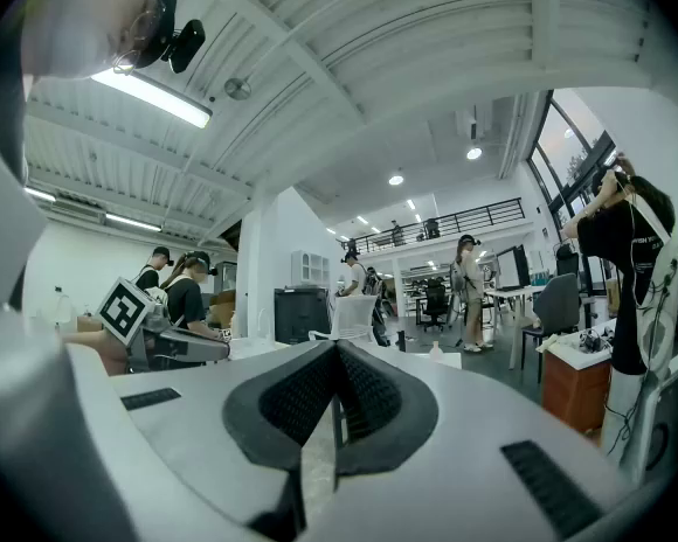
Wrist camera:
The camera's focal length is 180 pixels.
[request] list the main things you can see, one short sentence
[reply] There are gripper jaws, several people in caps, a cube with a black and white marker, chairs, desks, a railed upper level and ceiling lights.
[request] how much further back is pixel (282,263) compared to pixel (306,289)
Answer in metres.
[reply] 1.38
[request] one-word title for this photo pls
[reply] Workshop
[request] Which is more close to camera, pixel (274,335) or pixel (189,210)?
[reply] pixel (274,335)
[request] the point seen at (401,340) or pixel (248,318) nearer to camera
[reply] point seen at (401,340)
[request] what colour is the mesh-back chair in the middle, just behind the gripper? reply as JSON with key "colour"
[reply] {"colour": "white"}
